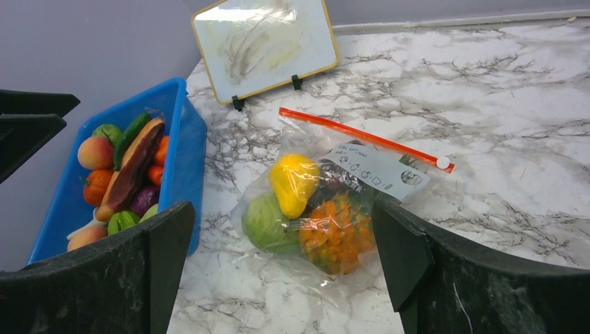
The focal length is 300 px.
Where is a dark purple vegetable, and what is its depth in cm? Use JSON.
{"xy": [146, 197], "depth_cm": 58.6}
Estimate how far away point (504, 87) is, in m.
0.477
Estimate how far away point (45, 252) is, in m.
0.551
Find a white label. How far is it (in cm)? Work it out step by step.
Position in the image: (373, 165)
Edges: (340, 144), (419, 190)
Span in pixels = sqrt((419 - 340)^2 + (190 - 144)^2) = 91 px
Real span: about 12.1 cm
Distance = focal length * real span / span in pixels = 300 * 12.1 / 91 = 39.9 cm
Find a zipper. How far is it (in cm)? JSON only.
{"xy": [428, 159], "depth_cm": 46.5}
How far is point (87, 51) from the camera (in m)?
0.696
